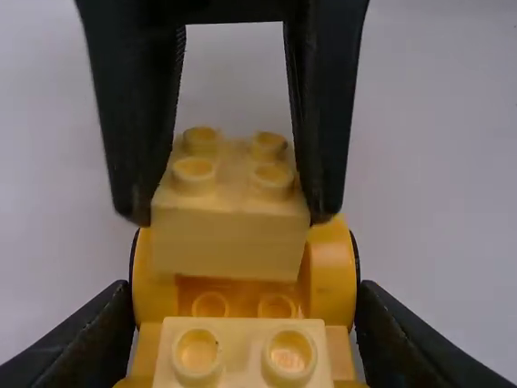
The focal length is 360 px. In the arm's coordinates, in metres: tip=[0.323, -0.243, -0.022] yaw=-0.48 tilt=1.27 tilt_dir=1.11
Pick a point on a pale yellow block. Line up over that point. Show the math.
Pale yellow block: at (240, 362)
Going straight down, the gripper lands at: (240, 301)
Error right in the image ≈ 0.002 m
Error up in the image ≈ -0.023 m
Image right, in the arm's axes = (cos(yaw), sin(yaw)) = (cos(-0.48), sin(-0.48)) = (0.887, -0.462)
Image up, in the arm's axes = (-sin(yaw), cos(yaw)) = (0.462, 0.887)
Move = error right × image right + error up × image up = 0.002 × (0.887, -0.462) + (-0.023) × (0.462, 0.887) = (-0.009, -0.021) m
Target = tip + move = (0.323, -0.243) + (-0.009, -0.021) = (0.314, -0.264) m
Length of the move = √((-0.009)² + (-0.021)²) = 0.023 m
Already lined up (within 0.02 m)? 0.023 ≥ 0.02, so no
